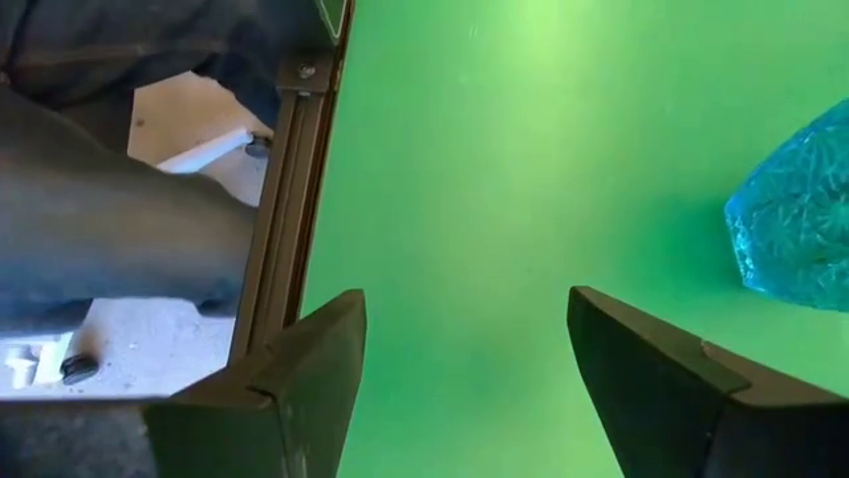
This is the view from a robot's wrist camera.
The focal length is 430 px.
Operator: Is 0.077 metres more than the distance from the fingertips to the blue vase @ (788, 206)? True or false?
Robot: false
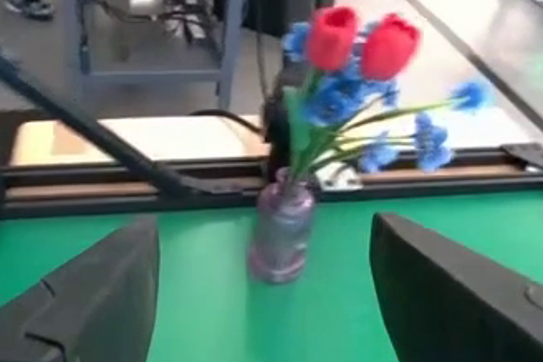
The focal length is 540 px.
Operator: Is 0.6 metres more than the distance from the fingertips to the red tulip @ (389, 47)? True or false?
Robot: true
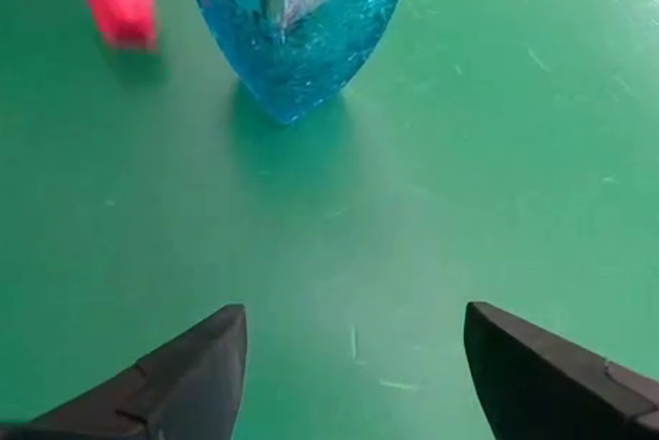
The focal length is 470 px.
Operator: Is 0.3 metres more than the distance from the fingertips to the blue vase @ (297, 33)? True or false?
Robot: true
